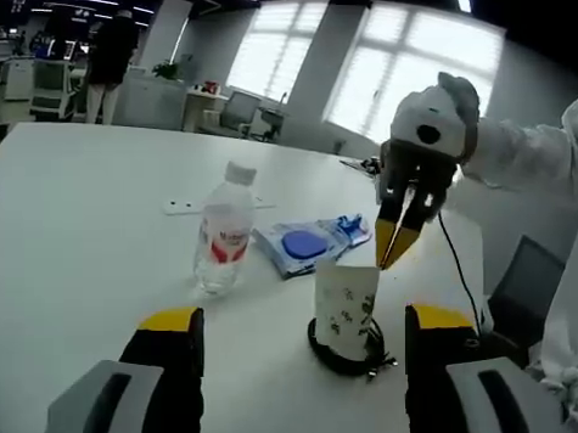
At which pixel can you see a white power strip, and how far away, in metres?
[196,206], 0.500 metres

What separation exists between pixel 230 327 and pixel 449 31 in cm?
308.2

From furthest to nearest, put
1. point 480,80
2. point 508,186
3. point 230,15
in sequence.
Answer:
point 230,15
point 480,80
point 508,186

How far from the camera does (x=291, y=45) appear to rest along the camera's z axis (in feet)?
10.37

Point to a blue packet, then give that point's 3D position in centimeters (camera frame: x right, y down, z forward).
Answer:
[309,245], at (4.0, 5.6, 49.5)

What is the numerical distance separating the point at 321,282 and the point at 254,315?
12.1 cm

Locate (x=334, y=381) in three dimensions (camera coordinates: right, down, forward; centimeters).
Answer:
(4.9, 19.3, 25.1)

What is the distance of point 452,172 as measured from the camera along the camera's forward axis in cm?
22.4

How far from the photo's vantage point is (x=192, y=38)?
191.33 inches

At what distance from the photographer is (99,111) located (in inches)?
72.74

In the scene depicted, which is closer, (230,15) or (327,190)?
(327,190)

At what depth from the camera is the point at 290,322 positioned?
1.045 ft

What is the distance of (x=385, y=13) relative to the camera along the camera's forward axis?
2.19 meters

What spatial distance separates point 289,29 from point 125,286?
13.491ft

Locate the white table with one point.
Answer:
(67, 224)

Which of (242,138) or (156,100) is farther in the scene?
(242,138)

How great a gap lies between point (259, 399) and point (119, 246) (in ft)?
0.91

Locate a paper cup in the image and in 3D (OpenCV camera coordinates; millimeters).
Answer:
(347,305), at (54, 85, 229)

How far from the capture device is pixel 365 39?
2.42 metres

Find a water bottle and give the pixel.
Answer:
[223, 232]

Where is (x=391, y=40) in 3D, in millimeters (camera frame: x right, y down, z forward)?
(1136, -1971, 2224)

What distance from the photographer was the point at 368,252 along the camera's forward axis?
0.58 meters
